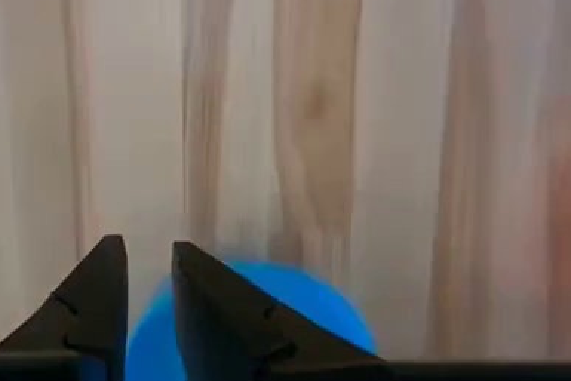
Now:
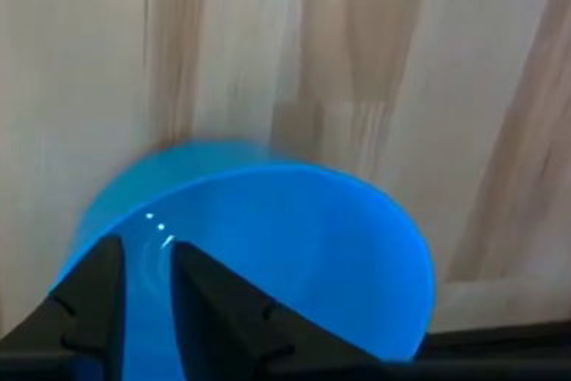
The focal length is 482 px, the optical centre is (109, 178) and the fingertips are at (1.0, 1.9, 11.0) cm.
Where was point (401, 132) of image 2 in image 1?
[359, 254]
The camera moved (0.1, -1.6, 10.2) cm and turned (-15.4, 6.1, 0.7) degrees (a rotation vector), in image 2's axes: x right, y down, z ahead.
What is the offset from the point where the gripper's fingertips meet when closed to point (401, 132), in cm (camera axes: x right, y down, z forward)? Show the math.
In image 1: (359, 254)
Lens distortion: small
Without the rotation = (359, 254) rotated by (15.4, -6.1, -0.7) degrees = (296, 120)
Disparity in x = 296 - 401 = -105 px
Pixels from centre = 296 - 109 = 187 px
Depth = (focal length * move right - pixels from centre * move ahead) / disparity = (482 * 0.1 - 187 * 10.2) / (-105) = (48.2 - 1907.4) / (-105) = -1859.2 / (-105) = 17.7 cm
Right of the camera = (x - centre x) * depth / focal length = (401 - 109) * 17.7 / 482 = 10.7 cm
Down from the camera = (y - centre y) * depth / focal length = (132 - 178) * 17.7 / 482 = -1.7 cm
From the fingertips = (right, down, depth) - fingertips = (10.7, -1.7, 17.7) - (1.0, 1.9, 11.0) = (9.7, -3.6, 6.7) cm
Between the fingers? no
